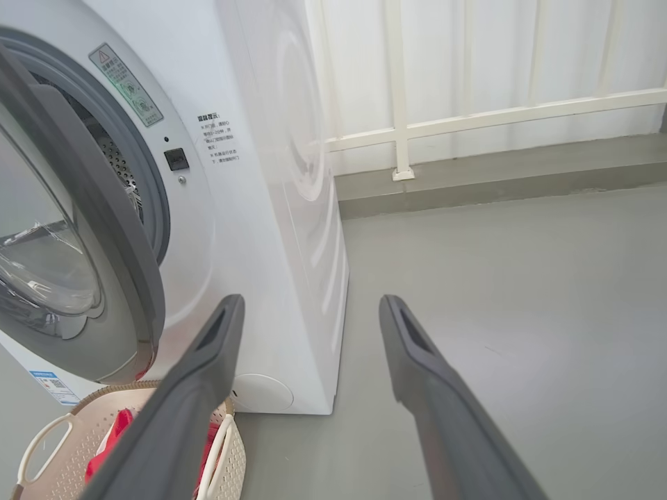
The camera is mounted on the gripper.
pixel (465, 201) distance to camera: 112 cm
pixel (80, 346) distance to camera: 40 cm
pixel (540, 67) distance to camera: 107 cm
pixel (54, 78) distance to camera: 30 cm
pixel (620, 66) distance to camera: 106 cm
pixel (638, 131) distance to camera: 115 cm
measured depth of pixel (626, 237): 84 cm
